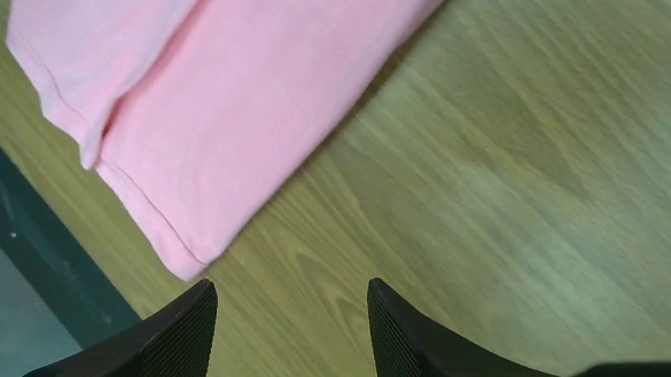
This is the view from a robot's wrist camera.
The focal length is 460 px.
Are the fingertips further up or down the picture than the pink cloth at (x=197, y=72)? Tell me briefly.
In the picture, the fingertips appear further down.
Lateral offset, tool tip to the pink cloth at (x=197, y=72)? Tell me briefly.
It's 2.2 in left.
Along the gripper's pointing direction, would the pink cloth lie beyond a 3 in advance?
Yes.
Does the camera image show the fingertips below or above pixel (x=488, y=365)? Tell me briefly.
The fingertips appear above pixel (x=488, y=365) in the camera image.
